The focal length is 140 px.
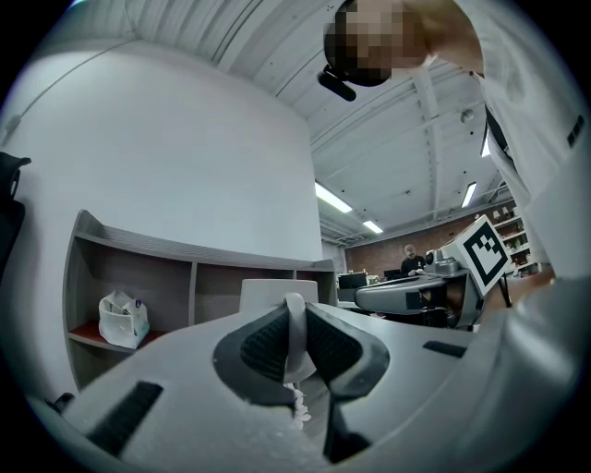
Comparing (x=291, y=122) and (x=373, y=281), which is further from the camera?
(x=373, y=281)

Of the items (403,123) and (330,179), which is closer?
(403,123)

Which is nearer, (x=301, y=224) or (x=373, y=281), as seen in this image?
(x=301, y=224)

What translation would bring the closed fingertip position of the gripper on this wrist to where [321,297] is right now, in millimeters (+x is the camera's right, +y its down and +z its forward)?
(118, 255, 551)

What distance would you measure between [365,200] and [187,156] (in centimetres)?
328.8

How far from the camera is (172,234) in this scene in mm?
350

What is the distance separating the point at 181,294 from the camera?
31.4cm

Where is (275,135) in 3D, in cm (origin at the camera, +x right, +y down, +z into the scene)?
(-14.5, -70.0, 83.6)

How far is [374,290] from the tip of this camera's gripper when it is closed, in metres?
0.093

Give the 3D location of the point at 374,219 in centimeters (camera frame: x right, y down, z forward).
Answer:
(237.9, -52.4, 393.3)

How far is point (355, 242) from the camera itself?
5.152 meters

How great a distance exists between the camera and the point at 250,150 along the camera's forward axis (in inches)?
25.66

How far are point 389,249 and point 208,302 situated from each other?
557.5cm

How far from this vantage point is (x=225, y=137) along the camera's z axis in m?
0.559

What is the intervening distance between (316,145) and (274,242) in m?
1.705

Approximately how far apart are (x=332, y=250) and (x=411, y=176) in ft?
11.074

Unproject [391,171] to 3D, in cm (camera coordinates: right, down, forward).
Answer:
(167.3, -115.7, 206.9)

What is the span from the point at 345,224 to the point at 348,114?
3236 mm

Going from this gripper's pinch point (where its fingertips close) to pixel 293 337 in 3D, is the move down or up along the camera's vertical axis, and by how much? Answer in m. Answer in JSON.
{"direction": "down", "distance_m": 0.028}

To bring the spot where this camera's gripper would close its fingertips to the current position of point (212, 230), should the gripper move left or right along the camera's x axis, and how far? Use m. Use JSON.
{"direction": "left", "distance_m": 0.301}

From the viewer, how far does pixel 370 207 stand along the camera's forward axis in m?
3.274

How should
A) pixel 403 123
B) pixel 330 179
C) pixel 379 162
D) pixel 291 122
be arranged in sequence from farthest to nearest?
1. pixel 330 179
2. pixel 379 162
3. pixel 403 123
4. pixel 291 122

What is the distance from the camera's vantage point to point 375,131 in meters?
1.421

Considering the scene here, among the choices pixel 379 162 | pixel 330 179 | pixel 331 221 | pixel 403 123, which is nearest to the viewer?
pixel 403 123

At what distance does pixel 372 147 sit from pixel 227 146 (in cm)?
198.9

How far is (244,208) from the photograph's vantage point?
554mm

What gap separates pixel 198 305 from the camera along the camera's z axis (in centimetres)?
35.0
